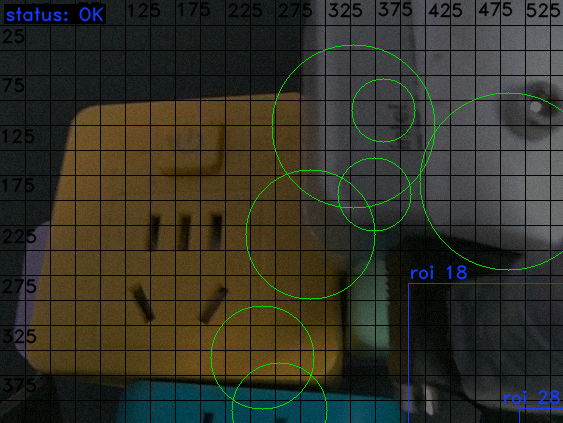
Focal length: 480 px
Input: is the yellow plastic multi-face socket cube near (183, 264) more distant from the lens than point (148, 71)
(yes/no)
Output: no
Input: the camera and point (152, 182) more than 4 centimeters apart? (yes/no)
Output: yes
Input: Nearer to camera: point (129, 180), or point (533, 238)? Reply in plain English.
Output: From the camera's viewpoint, the closer of point (129, 180) and point (533, 238) is point (533, 238).
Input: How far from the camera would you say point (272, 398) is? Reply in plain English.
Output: Point (272, 398) lies at roughly 7.5 centimeters from the camera.
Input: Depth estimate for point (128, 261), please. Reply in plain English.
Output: The range from the camera to point (128, 261) is 8.5 centimeters.
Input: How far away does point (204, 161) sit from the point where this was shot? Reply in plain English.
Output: From the viewpoint of this photo, point (204, 161) is 8.8 centimeters away.
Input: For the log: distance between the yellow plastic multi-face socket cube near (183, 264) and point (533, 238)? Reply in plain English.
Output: Going straight from the yellow plastic multi-face socket cube near (183, 264) to point (533, 238) covers 5.7 centimeters.
